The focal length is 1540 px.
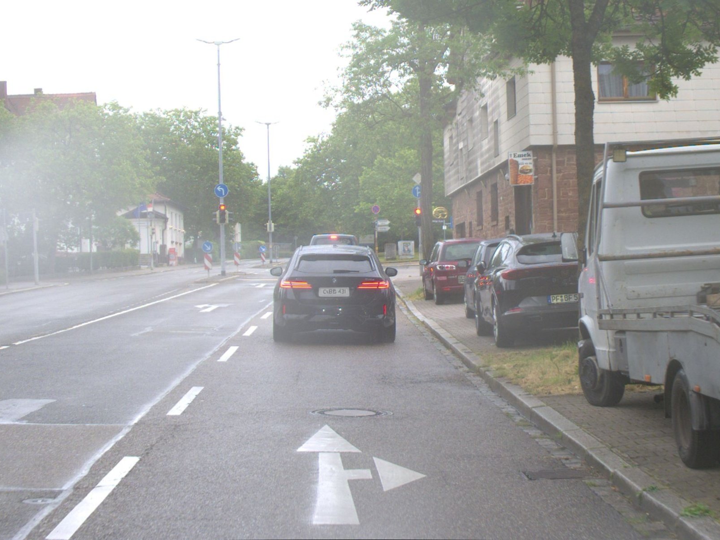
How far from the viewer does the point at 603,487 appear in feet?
31.9

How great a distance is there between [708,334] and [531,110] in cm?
3317

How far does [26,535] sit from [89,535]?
1.06ft

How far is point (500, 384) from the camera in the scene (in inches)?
658

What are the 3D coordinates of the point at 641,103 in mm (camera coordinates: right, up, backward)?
(7321, 4312, -40183)

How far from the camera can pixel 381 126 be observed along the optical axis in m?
44.3

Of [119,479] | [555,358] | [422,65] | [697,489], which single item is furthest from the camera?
[422,65]

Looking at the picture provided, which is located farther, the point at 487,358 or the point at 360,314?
the point at 360,314

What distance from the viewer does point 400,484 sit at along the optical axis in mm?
9744

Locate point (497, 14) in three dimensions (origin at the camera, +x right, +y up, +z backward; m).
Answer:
(1.65, 3.03, -18.45)

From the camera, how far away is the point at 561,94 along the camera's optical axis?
40.1 metres

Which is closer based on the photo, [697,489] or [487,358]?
[697,489]

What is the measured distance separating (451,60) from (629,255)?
2735cm

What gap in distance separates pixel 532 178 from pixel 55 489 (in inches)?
1252

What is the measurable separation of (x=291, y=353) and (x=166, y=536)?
1246 cm

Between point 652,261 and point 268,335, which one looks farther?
point 268,335

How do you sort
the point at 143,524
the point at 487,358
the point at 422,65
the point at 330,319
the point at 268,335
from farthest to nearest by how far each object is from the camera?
the point at 422,65 > the point at 268,335 > the point at 330,319 > the point at 487,358 > the point at 143,524

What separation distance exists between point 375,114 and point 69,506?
35.4 metres

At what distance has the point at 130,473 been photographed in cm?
1002

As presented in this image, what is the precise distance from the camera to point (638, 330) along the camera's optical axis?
1117 cm

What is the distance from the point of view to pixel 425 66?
1751 inches

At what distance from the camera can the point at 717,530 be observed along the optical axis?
7899mm

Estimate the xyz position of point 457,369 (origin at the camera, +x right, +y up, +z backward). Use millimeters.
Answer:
(1164, -1175, -18396)
